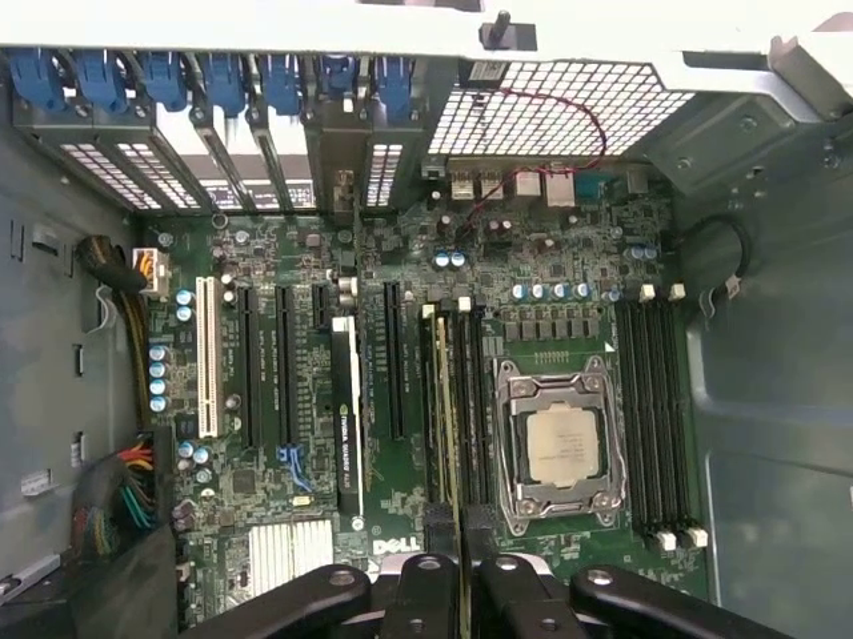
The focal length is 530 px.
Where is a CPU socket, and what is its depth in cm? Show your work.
Location: (559, 447)
Edge pixels: (552, 375), (565, 516)
Size in pixels = sqrt((565 - 552)^2 + (516 - 375)^2) = 142 px
True size: about 8.3 cm
Depth = focal length * true size / size in pixels = 530 * 8.3 / 142 = 31.0 cm
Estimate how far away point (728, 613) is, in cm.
9.5
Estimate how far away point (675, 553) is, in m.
0.321
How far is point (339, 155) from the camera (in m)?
0.225
